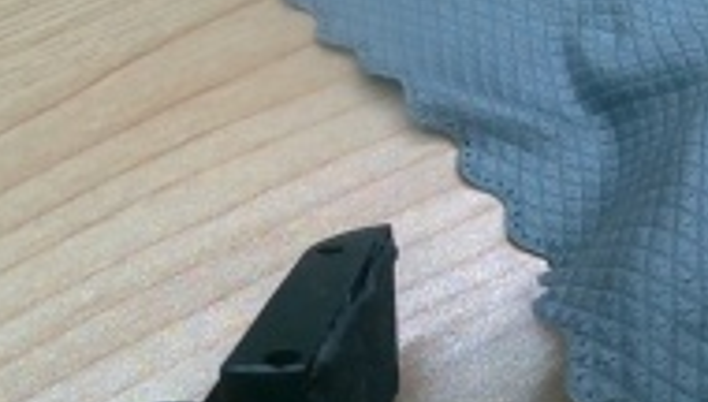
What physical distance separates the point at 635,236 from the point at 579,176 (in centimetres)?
3.4

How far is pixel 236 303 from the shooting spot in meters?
0.120

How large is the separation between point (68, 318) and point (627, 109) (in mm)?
89

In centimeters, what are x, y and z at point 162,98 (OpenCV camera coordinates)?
(-3.1, -1.7, 14.4)

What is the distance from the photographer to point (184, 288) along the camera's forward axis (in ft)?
0.402

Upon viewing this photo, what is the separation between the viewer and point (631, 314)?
8.5cm

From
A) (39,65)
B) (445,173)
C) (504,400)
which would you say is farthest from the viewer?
(39,65)

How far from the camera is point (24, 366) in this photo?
0.392ft

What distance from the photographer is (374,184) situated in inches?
5.03

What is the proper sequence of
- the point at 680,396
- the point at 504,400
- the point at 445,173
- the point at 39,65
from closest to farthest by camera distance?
the point at 680,396 < the point at 504,400 < the point at 445,173 < the point at 39,65

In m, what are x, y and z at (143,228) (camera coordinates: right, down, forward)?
(-0.031, 0.004, 0.130)

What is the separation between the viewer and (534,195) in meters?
0.122

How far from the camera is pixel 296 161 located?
0.435 feet

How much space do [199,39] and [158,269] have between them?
0.046 m

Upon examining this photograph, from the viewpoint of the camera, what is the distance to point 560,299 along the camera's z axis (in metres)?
0.109

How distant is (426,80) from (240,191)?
0.117ft

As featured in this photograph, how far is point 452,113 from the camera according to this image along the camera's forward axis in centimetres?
13.3

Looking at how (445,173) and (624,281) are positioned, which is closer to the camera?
(624,281)

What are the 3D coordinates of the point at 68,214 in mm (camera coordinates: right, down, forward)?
(-42, 2, 133)

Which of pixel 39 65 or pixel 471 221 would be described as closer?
pixel 471 221

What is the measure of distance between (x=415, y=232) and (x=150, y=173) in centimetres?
4.4

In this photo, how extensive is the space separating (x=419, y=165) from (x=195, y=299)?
0.127ft
